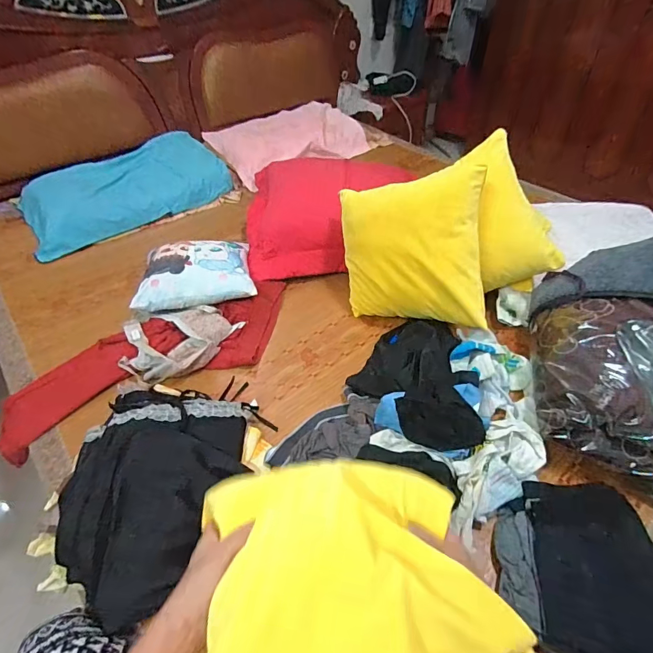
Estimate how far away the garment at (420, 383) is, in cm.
83.0
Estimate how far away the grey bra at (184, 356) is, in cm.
93.2
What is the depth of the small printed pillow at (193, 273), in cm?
105.7
